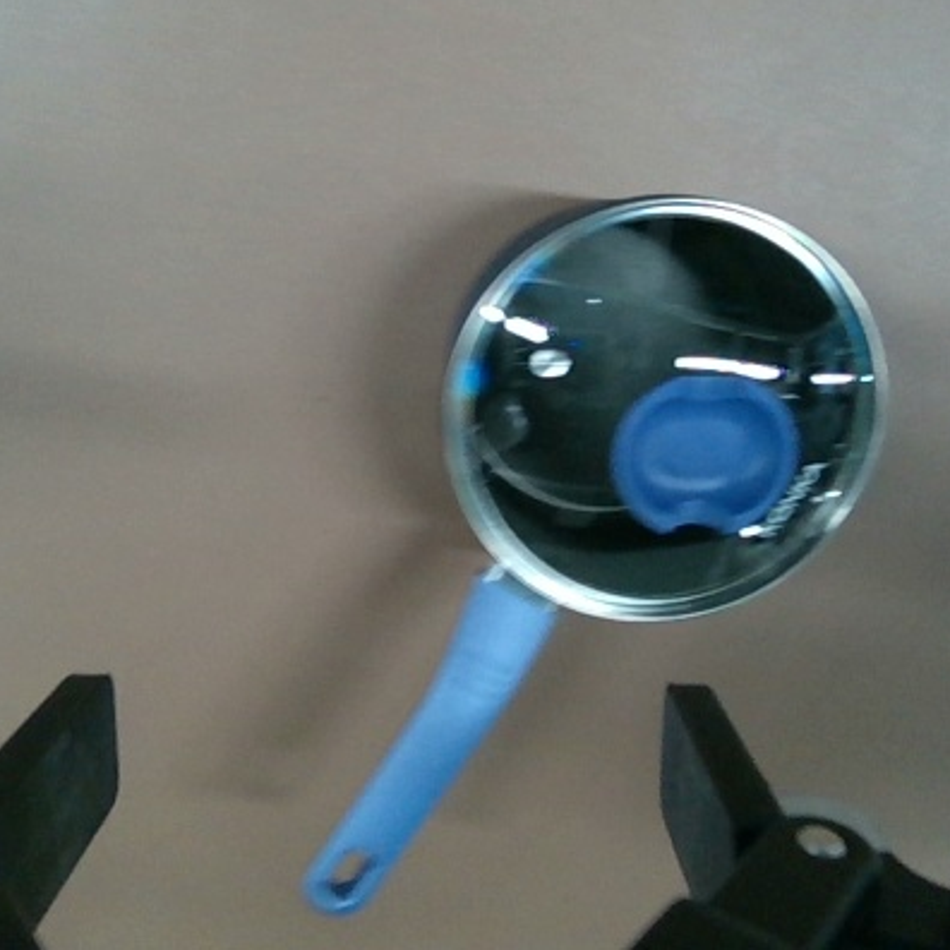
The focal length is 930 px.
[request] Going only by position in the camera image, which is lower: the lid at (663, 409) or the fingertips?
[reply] The fingertips.
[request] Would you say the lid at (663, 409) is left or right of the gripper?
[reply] Right.
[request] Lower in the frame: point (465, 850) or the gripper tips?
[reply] Point (465, 850).
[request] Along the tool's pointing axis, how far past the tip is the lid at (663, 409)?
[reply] 15.2 cm.
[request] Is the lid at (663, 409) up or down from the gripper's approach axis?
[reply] Up.
